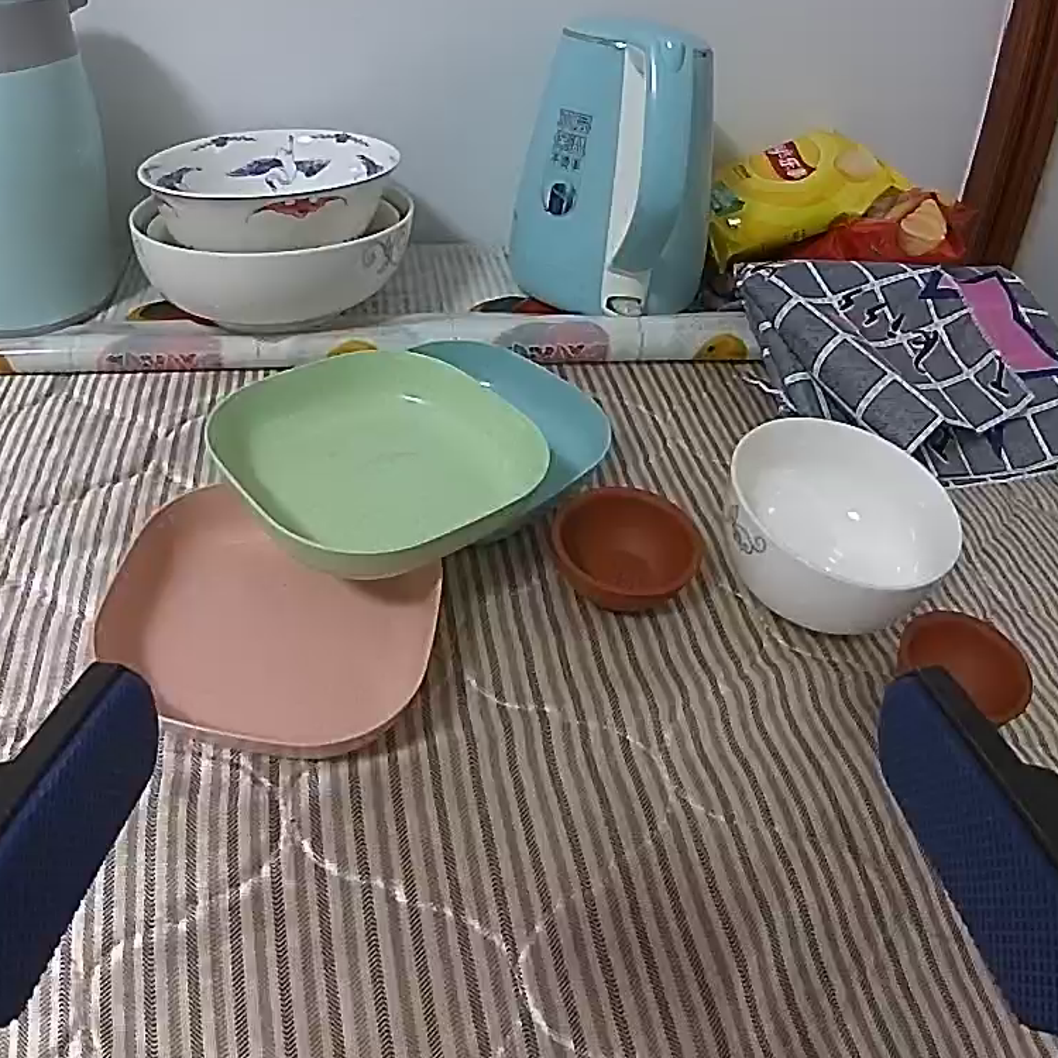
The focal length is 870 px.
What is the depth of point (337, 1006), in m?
0.237
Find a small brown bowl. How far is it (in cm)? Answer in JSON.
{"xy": [628, 546], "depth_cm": 42.4}
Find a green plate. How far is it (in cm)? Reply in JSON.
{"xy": [381, 454], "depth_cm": 42.3}
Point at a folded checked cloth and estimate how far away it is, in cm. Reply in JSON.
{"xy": [938, 356], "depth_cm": 55.9}
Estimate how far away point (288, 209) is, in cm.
49.2
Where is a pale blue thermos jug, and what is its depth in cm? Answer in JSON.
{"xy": [21, 158], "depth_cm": 47.0}
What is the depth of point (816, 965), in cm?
26.2
